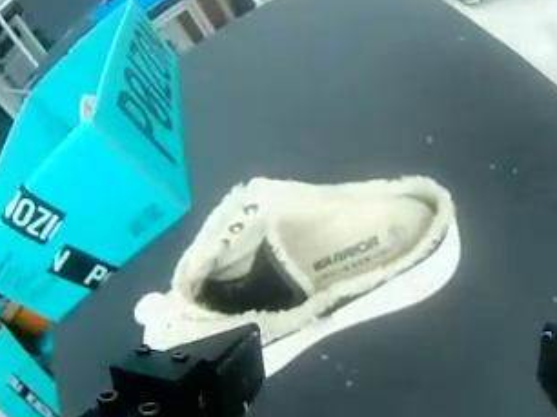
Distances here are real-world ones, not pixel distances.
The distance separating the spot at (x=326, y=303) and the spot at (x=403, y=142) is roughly 189 mm.
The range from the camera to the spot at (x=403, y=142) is 324 mm.
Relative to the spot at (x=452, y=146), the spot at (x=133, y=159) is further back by 52 mm.
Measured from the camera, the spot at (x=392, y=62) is 387 mm away.
